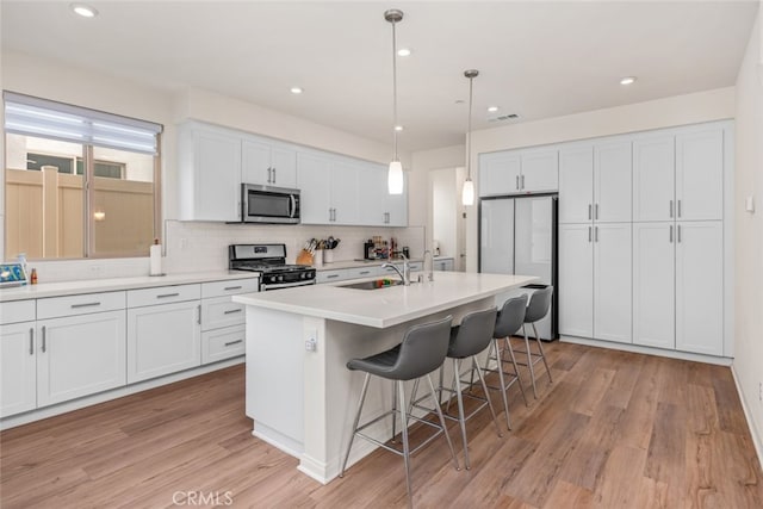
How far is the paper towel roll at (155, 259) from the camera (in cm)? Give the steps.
Opposite edges: (156, 243), (156, 276)
Physical size ≈ 28.8 cm
Size in pixels = 276 - 243 = 33 px
Focal length ≈ 420 px
Depth = focal length * physical size / size in pixels = 420 * 28.8 / 33 = 366.5 cm
